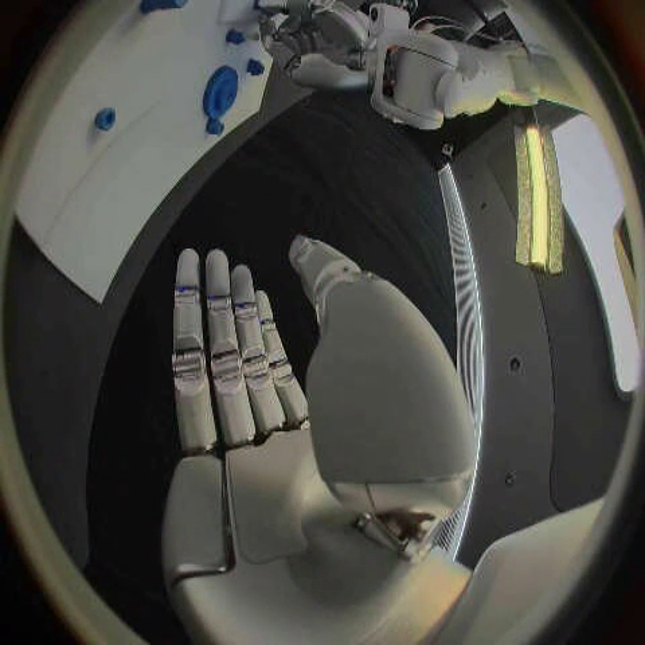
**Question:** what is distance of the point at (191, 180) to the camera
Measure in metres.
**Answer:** 0.209 meters

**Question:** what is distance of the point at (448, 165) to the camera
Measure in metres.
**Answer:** 1.896 meters

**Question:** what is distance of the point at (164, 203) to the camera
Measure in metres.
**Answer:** 0.175 meters

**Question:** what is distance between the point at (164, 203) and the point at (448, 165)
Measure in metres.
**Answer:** 3.273 meters

